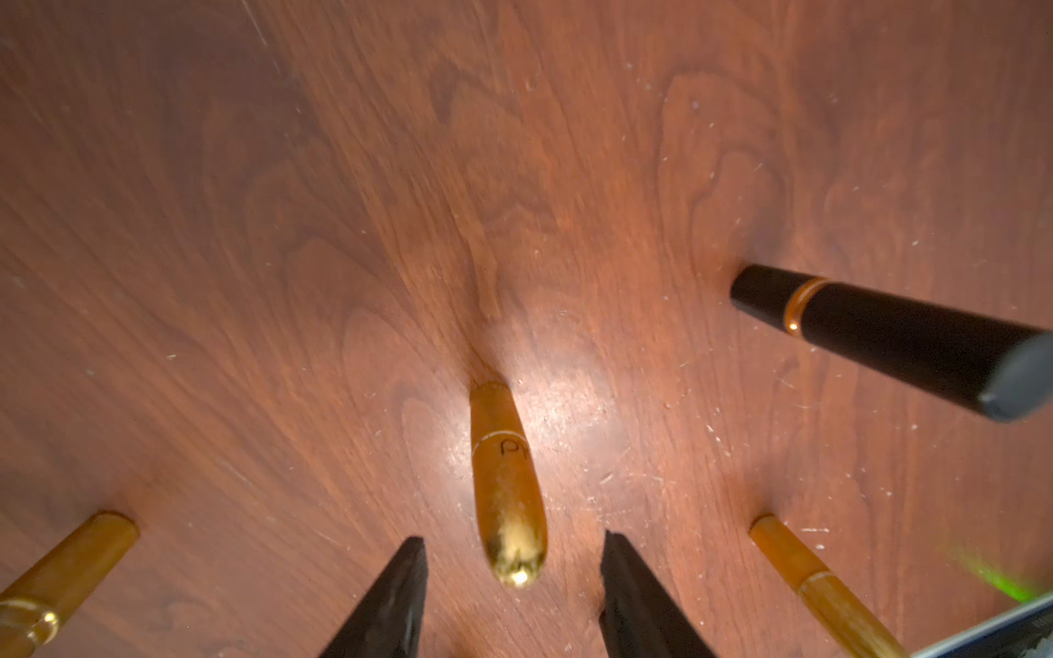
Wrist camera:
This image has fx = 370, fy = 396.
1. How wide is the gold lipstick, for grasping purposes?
Looks like 0.018 meters.
